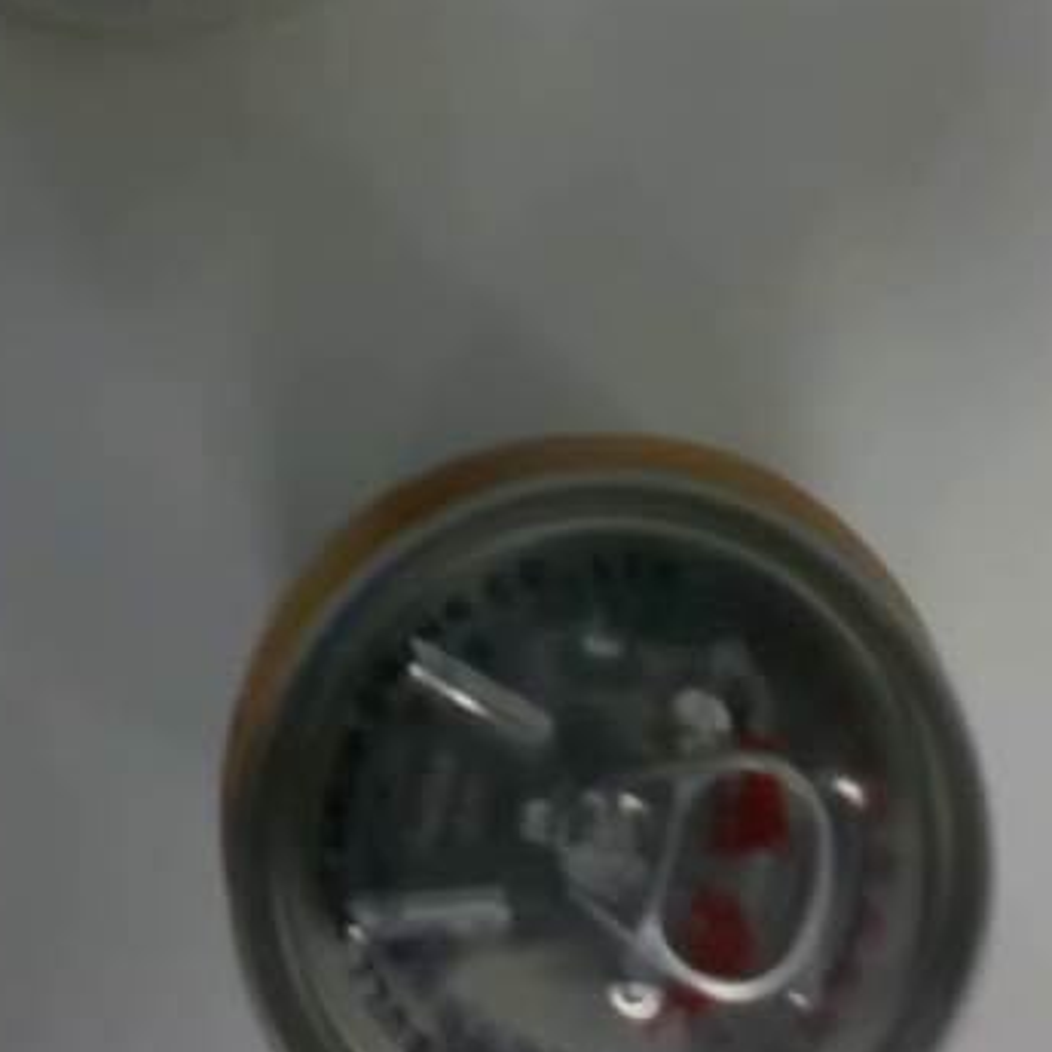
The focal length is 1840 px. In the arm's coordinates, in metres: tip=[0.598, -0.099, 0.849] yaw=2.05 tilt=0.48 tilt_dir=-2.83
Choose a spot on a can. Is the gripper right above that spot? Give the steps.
Can: pixel (610, 824)
Where the gripper would land: (618, 812)
Offset right in the picture: about 0.000 m
Offset up in the picture: about -0.001 m
Picture right, in the arm's axes = (cos(yaw), sin(yaw)) = (cos(2.05), sin(2.05)) = (-0.461, 0.887)
Picture up, in the arm's axes = (-sin(yaw), cos(yaw)) = (-0.887, -0.461)
Move = offset right * picture right + offset up * picture up = 0.000 * (-0.461, 0.887) + (-0.001) * (-0.887, -0.461) = (0.001, 0.000) m
Target = tip + move = (0.598, -0.099) + (0.001, 0.000) = (0.599, -0.099) m
Distance to move = sqrt(0.001^2 + 0.000^2) = 0.001 m
Lined up (within 0.02 m)? 0.001 < 0.02, so yes
